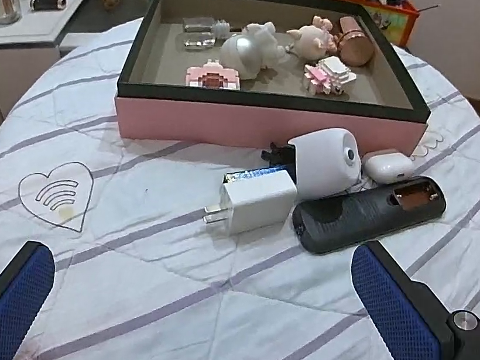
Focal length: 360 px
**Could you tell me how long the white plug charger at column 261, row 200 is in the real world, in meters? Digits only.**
0.070

